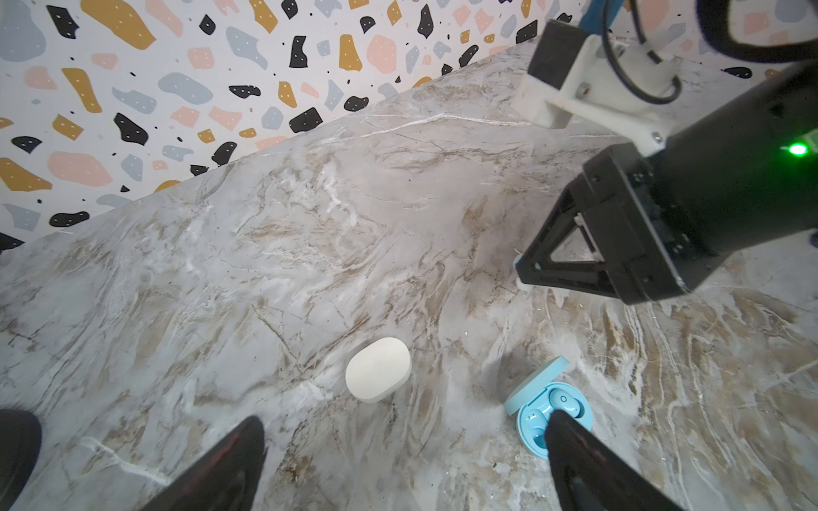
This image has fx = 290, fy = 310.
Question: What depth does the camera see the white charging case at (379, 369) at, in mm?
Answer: Maybe 245 mm.

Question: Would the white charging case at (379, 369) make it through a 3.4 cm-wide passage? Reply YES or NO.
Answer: NO.

